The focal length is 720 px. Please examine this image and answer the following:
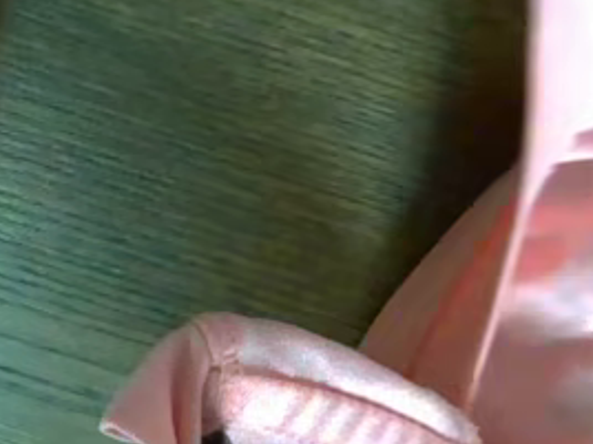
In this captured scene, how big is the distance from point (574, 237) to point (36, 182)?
0.094 m

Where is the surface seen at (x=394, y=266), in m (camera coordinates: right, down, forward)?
(0.017, 0.008, 0.132)

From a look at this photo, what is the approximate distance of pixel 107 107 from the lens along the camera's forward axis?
0.400 ft

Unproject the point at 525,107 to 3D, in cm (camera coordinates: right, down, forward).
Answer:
(3.7, -1.9, 12.3)

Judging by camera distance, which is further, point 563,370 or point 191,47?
point 563,370

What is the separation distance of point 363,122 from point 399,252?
0.080 feet

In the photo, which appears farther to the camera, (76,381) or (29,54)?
(76,381)

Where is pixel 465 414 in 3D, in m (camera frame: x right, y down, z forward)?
(0.031, 0.036, 0.139)

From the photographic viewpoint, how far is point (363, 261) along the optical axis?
132 millimetres

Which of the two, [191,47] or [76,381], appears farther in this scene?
[76,381]

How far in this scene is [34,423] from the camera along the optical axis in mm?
143

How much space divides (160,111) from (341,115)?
0.101 feet

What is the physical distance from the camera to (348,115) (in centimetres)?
12.3

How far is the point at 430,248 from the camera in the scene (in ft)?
0.430

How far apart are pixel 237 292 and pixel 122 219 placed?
2.5 cm

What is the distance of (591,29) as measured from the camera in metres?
0.118

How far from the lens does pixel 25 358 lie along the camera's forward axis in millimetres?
138

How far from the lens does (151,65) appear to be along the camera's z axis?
0.392ft

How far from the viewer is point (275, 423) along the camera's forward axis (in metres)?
0.117

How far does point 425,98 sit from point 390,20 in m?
0.014
